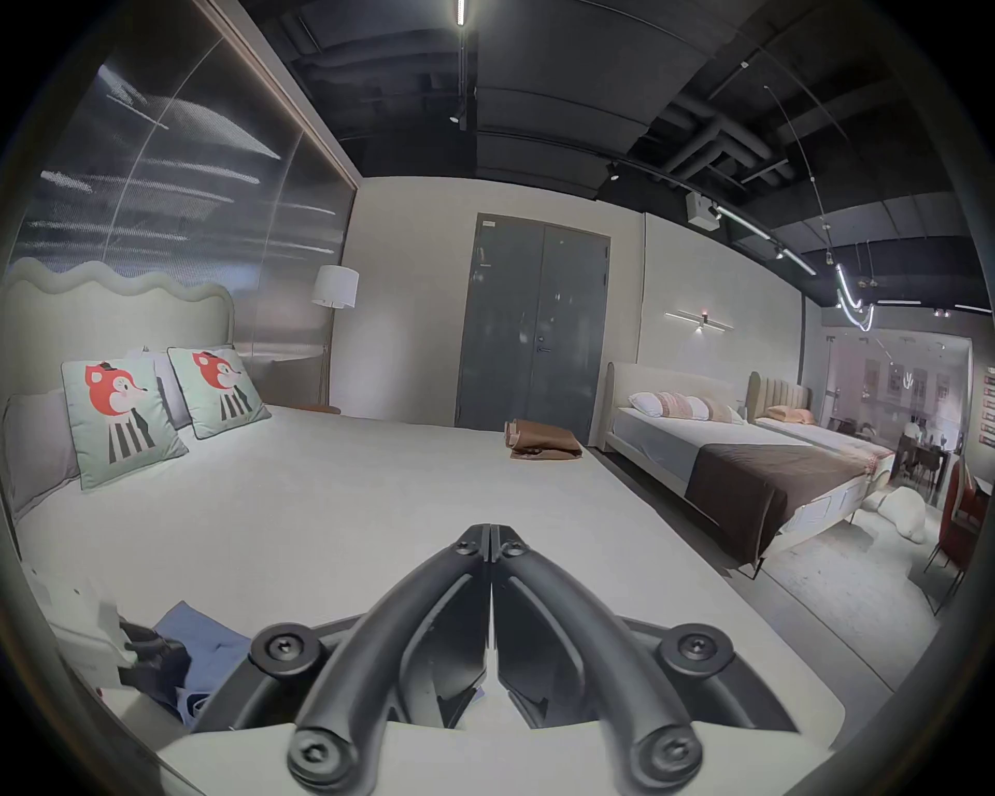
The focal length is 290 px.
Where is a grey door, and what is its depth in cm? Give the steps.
Position in the image: (534, 324)
Endpoints: (464, 319), (603, 336)
Size in pixels = sqrt((603 - 464)^2 + (336 - 319)^2) = 140 px
Physical size: about 146.3 cm
Depth = focal length * physical size / size in pixels = 290 * 146.3 / 140 = 303.1 cm
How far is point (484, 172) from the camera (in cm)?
248.1
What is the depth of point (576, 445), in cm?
109.2
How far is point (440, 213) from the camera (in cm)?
263.7
